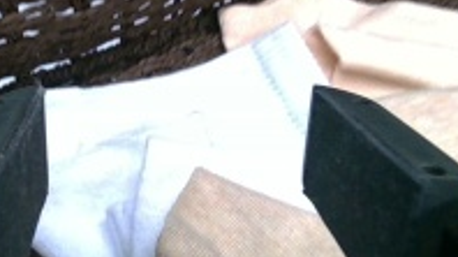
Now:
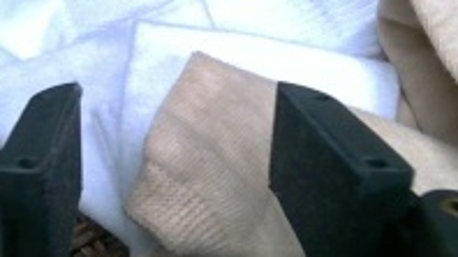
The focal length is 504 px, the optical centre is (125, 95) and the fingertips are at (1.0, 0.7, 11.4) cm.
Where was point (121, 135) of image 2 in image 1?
[133, 233]
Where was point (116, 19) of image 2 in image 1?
[128, 130]
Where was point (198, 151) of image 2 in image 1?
[200, 249]
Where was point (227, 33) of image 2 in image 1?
[223, 150]
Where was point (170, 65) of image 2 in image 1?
[176, 177]
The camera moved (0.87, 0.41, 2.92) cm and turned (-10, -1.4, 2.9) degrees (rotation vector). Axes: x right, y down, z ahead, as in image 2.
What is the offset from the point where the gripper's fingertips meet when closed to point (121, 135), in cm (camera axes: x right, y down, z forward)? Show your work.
Match in image 1: (133, 233)
Lens distortion: small
With the camera's turn undone = (133, 233) rotated by (10, 1.4, -2.9) degrees = (149, 141)
Shift in x = 149 - 121 = 28 px
Pixels from centre = 149 - 125 = 24 px
Depth = (focal length * move right - pixels from centre * move ahead) / shift = (504 * 0.87 - 24 * 2.92) / 28 = (438.48 - 70.08) / 28 = 368.4 / 28 = 13.2 cm
Right of the camera = (x - centre x) * depth / focal length = (121 - 125) * 13.2 / 504 = -0.1 cm
Down from the camera = (y - centre y) * depth / focal length = (135 - 95) * 13.2 / 504 = 1.0 cm
From the fingertips = (right, down, depth) - fingertips = (-0.1, 1.0, 13.2) - (1.0, 0.7, 11.4) = (-1.1, 0.3, 1.8) cm
Between the fingers? no
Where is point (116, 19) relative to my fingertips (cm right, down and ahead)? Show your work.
Match in image 1: (128, 130)
Lens distortion: small
With the camera's turn undone = (128, 130) rotated by (10, 1.4, -2.9) degrees = (140, 41)
Shift in x = 140 - 116 = 24 px
Pixels from centre = 140 - 125 = 15 px
Depth = (focal length * move right - pixels from centre * move ahead) / shift = (504 * 0.87 - 15 * 2.92) / 24 = (438.48 - 43.8) / 24 = 394.68 / 24 = 16.4 cm
Right of the camera = (x - centre x) * depth / focal length = (116 - 125) * 16.4 / 504 = -0.3 cm
Down from the camera = (y - centre y) * depth / focal length = (19 - 95) * 16.4 / 504 = -2.5 cm
From the fingertips = (right, down, depth) - fingertips = (-0.3, -2.5, 16.4) - (1.0, 0.7, 11.4) = (-1.3, -3.2, 5.0) cm
Between the fingers? no
